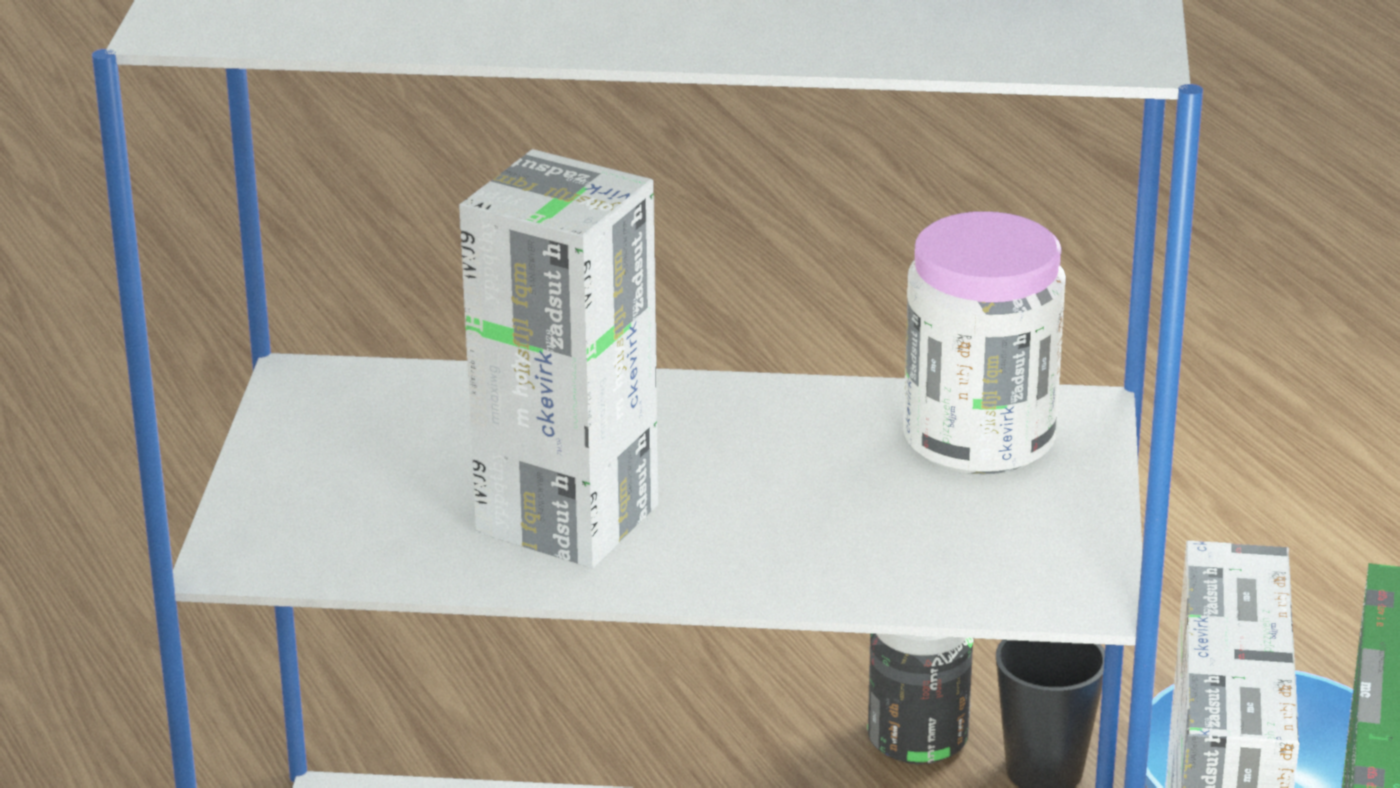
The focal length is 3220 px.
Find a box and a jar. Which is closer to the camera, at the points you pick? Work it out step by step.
Box: pixel (561, 355), depth ≈ 163.6 cm
Jar: pixel (919, 696), depth ≈ 202.4 cm
Depths: 163.6 < 202.4
Closer to the camera: box
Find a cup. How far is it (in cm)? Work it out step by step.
Position in the image: (1048, 709)
Edges: (1001, 712), (1095, 717)
Size in the image = √((1095 − 1001)² + (717 − 712)²) = 94 px
Actual size ≈ 5.8 cm
Depth = focal length × actual size / size in the image = 3220 × 5.8 / 94 = 198.7 cm
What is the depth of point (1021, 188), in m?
2.74
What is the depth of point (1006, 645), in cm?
202.3
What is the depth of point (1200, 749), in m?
1.66
